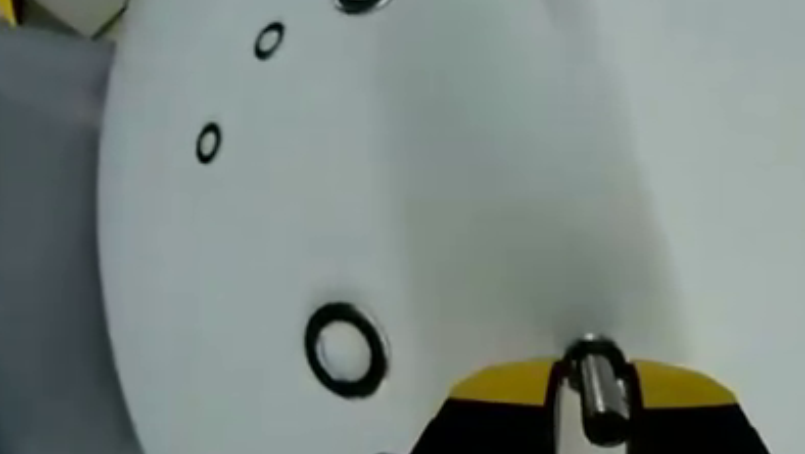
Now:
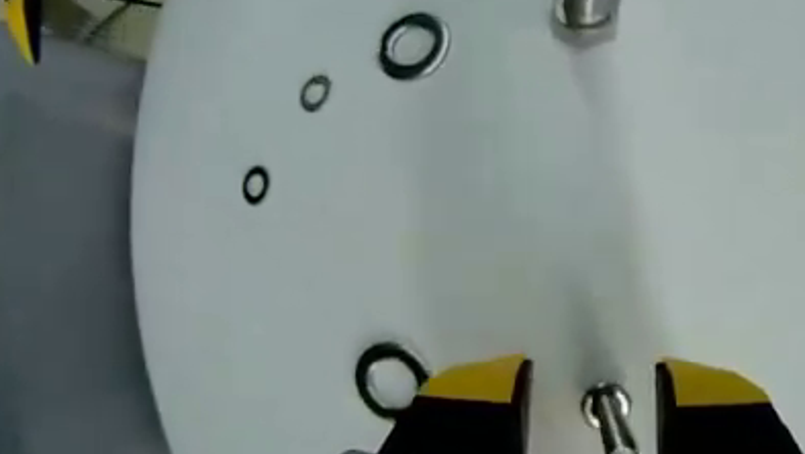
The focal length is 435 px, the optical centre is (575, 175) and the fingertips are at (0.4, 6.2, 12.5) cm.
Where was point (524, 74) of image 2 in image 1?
out of view
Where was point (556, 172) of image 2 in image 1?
[523, 93]
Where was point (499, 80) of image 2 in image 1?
[459, 2]
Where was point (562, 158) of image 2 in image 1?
[530, 77]
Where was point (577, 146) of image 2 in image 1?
[546, 63]
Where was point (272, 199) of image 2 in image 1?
[224, 156]
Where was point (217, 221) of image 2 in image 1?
[174, 190]
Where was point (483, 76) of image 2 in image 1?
[443, 1]
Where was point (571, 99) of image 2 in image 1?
[538, 15]
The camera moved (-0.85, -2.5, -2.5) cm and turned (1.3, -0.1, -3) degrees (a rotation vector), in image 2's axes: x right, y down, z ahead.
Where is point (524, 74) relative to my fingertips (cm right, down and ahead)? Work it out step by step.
In image 1: out of view, so can't triangulate
Depth ~ 18.6 cm
Right of the camera = (x - centre x) * depth / focal length = (524 - 575) * 18.6 / 435 = -2.2 cm
Down from the camera = (y - centre y) * depth / focal length = (74 - 175) * 18.6 / 435 = -4.3 cm
Offset = (right, down, depth) - fingertips = (-2.2, -4.3, 18.6) - (0.4, 6.2, 12.5) = (-2.6, -10.5, 6.1) cm
Would closing now pinch that exact spot? no
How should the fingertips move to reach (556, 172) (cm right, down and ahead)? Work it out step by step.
In image 1: (523, 93)
Lens distortion: small
Without the rotation = (523, 93) rotated by (-1.3, 0.1, 3) degrees = (528, 101)
Parallax in y = 101 - 172 = -71 px
Pixels from centre = 101 - 175 = -74 px
Depth = (focal length * move down - pixels from centre * move ahead) / parallax = (435 * (-2.5) - (-74) * (-2.5)) / (-71) = (-1087.5 - 185) / (-71) = -1272.5 / (-71) = 17.9 cm
Right of the camera = (x - centre x) * depth / focal length = (556 - 575) * 17.9 / 435 = -0.8 cm
Down from the camera = (y - centre y) * depth / focal length = (172 - 175) * 17.9 / 435 = -0.1 cm
Offset = (right, down, depth) - fingertips = (-0.8, -0.1, 17.9) - (0.4, 6.2, 12.5) = (-1.2, -6.3, 5.4) cm
Would closing now pinch that exact spot? no
